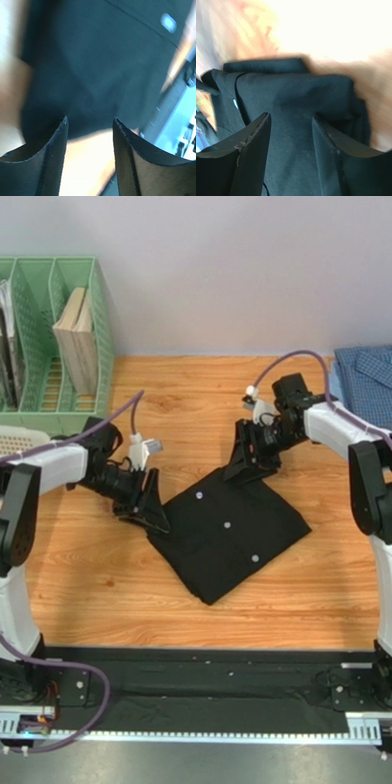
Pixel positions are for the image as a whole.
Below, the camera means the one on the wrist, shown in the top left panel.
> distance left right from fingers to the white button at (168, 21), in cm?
right by 11
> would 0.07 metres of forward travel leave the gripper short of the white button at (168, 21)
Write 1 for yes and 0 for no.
1
